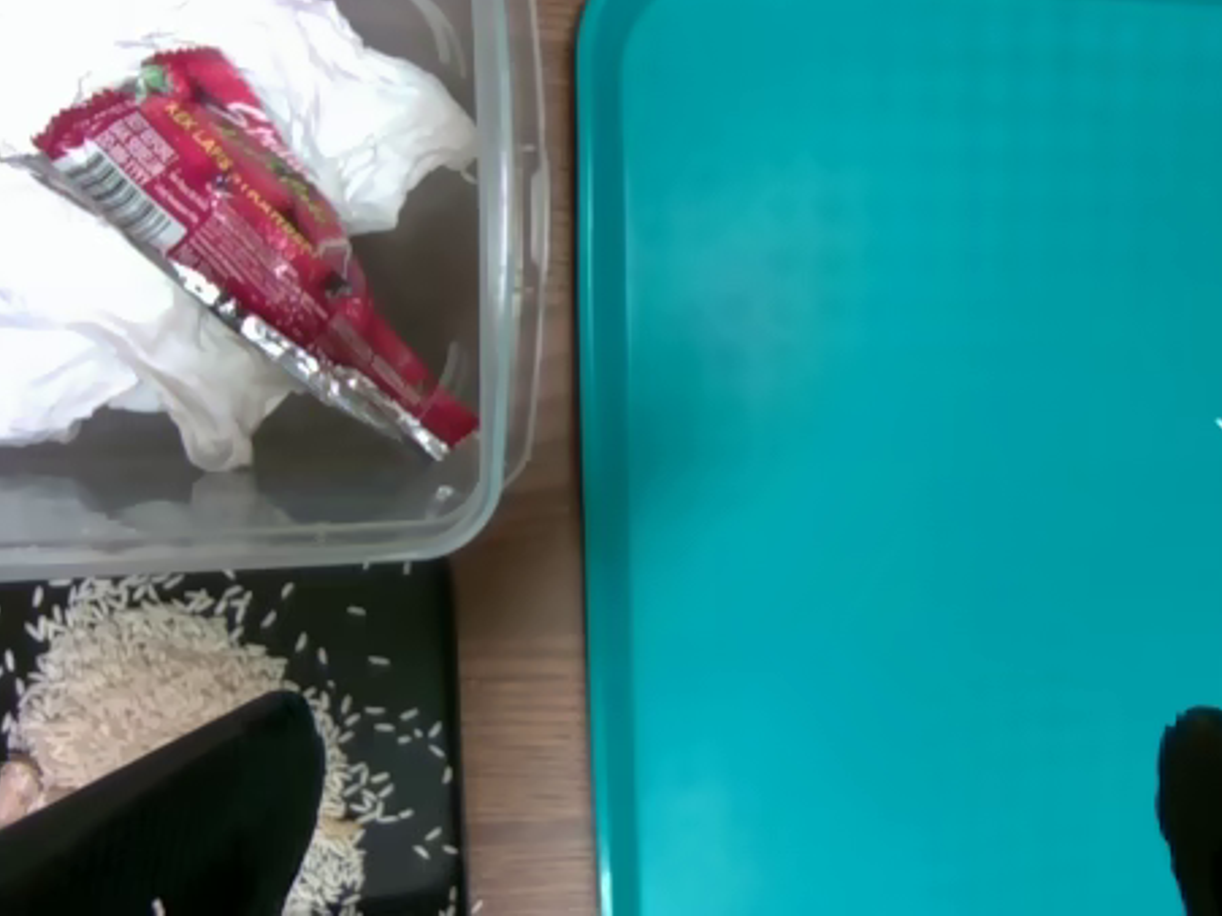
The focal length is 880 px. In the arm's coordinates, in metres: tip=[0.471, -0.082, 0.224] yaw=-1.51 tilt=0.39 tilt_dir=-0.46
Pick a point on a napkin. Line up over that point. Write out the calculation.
Napkin: pixel (36, 321)
Going straight down, the gripper lands at: (616, 451)
Offset right in the image ≈ -0.170 m
Offset up in the image ≈ 0.044 m
Image right, in the arm's axes = (cos(yaw), sin(yaw)) = (cos(-1.51), sin(-1.51)) = (0.061, -0.998)
Image up, in the arm's axes = (-sin(yaw), cos(yaw)) = (0.998, 0.061)
Move = offset right × image right + offset up × image up = -0.170 × (0.061, -0.998) + 0.044 × (0.998, 0.061) = (0.034, 0.172) m
Target = tip + move = (0.471, -0.082) + (0.034, 0.172) = (0.505, 0.090) m
Length of the move = √(0.034² + 0.172²) = 0.175 m
Lined up to begin with (within 0.02 m)? 0.175 ≥ 0.02, so no
